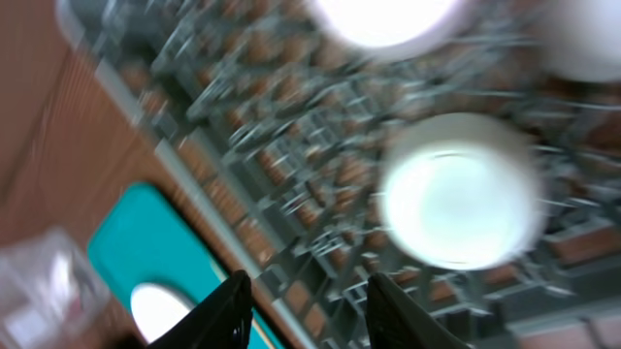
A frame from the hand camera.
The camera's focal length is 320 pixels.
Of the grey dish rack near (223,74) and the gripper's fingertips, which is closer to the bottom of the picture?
The gripper's fingertips.
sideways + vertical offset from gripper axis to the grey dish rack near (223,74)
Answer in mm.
97 mm left / 26 mm up.
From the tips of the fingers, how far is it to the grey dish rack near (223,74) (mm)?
~311 mm.
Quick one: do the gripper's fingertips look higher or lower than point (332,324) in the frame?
Higher.
